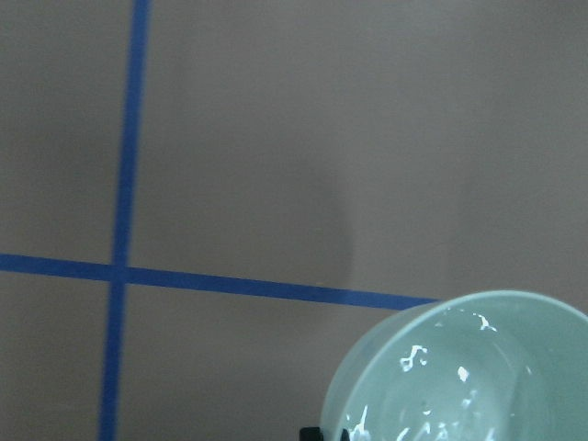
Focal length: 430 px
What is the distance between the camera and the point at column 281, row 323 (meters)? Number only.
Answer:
0.273
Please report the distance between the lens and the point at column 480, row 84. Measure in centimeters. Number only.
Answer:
29.6
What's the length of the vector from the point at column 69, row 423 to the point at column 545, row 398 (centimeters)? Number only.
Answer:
26.0
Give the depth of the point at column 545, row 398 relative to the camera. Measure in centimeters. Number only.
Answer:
19.9
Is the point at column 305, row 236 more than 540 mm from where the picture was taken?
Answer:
nope
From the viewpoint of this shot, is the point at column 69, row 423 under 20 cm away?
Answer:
nope
